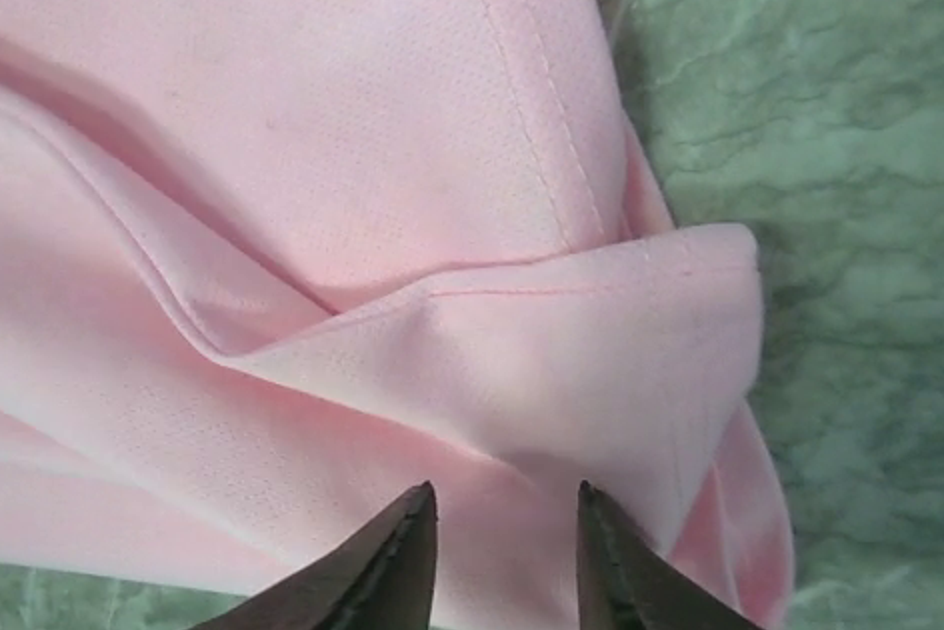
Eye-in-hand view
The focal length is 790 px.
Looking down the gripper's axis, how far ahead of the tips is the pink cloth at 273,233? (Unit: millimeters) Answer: ~46 mm.
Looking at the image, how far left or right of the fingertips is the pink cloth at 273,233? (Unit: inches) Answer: 2 in left.
